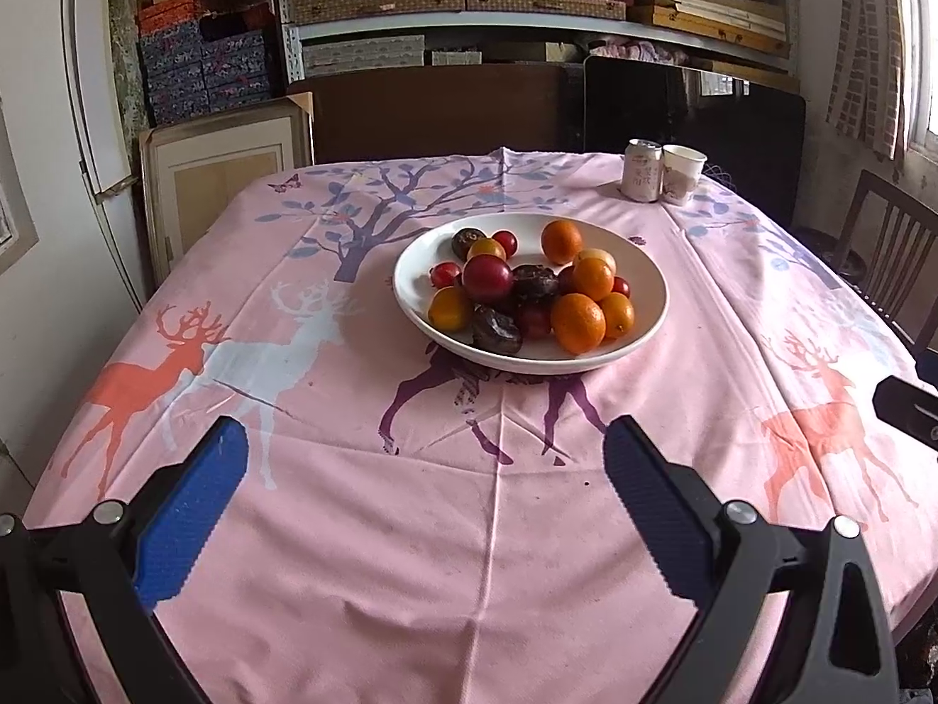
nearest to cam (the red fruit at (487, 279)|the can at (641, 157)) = red fruit
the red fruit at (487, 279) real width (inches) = 1.6
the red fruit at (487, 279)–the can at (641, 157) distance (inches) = 16.7
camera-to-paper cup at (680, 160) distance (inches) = 22.2
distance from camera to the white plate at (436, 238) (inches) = 18.5
